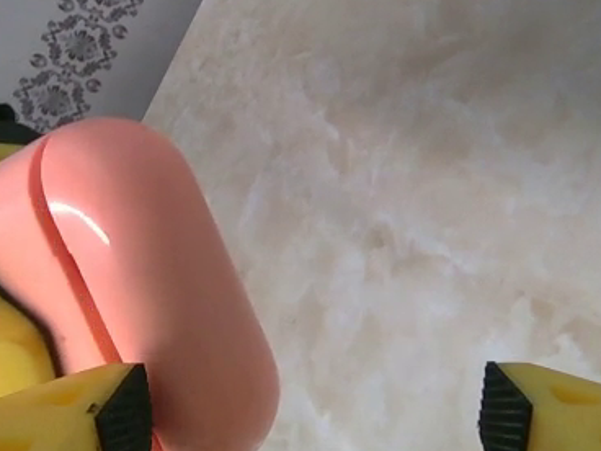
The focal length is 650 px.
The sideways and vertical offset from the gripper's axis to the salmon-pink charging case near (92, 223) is 3.1cm to the left and 2.5cm up.
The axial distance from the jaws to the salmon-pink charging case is 0.7cm.
